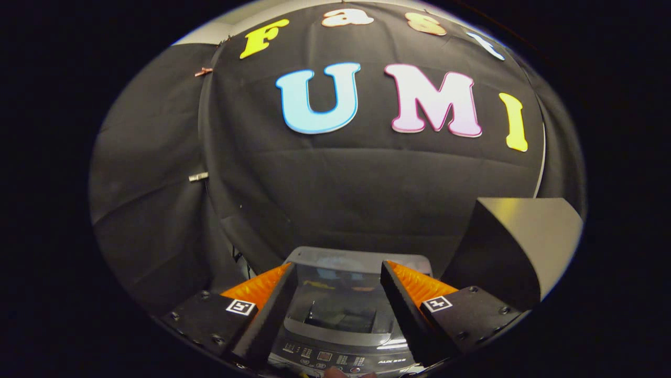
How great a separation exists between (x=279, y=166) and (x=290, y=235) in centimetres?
39.4

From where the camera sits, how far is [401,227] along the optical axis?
666 mm

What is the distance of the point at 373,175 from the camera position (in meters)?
0.603

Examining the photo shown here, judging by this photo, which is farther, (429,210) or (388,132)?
(429,210)

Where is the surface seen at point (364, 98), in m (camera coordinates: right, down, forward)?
(0.084, -0.386, 0.497)

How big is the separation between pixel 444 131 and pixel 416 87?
204 mm

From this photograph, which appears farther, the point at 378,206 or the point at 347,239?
the point at 347,239

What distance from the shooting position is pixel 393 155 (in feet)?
1.836

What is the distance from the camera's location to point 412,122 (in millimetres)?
498

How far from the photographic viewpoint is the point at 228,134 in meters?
0.639

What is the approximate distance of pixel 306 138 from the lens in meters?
0.593

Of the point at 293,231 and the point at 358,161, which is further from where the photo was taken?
the point at 293,231

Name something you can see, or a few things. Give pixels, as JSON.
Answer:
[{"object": "small grey top-loading washing machine", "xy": [361, 258]}, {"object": "control panel", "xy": [335, 360]}, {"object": "tall block", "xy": [529, 236]}]

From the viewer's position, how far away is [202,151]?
0.630 meters

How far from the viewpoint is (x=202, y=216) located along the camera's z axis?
26.36 inches

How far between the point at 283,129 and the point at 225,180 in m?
0.439

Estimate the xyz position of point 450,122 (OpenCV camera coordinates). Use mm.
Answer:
(390, -298, 461)

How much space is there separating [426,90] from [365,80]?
0.221 m
